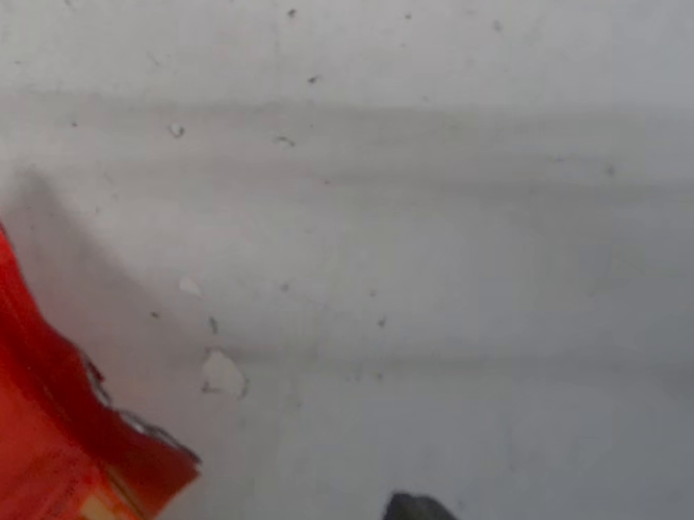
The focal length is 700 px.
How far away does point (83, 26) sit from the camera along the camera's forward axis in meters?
0.121

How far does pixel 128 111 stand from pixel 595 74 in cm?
8.9

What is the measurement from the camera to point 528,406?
150 mm

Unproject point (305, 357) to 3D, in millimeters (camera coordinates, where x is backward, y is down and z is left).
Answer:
(-136, 16, 9)

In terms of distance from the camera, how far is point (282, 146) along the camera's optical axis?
0.441 feet

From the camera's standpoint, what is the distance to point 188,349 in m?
0.129

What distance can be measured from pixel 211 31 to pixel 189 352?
56 mm

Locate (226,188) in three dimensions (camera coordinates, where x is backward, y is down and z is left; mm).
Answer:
(-131, -12, 22)

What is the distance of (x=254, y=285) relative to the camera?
13.3 centimetres

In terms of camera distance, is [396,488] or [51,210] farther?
[396,488]

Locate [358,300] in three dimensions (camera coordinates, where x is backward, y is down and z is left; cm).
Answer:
(-13.9, 0.6, -0.1)

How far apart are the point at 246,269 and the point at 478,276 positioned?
43mm

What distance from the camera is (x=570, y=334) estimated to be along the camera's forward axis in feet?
0.502

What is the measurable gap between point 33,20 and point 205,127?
0.038 m

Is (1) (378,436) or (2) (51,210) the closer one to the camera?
(2) (51,210)

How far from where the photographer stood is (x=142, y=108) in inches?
4.92

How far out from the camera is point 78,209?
12.1cm

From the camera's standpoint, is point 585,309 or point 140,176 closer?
point 140,176

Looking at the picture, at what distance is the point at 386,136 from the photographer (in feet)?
0.463

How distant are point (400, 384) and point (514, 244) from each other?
3.2 centimetres
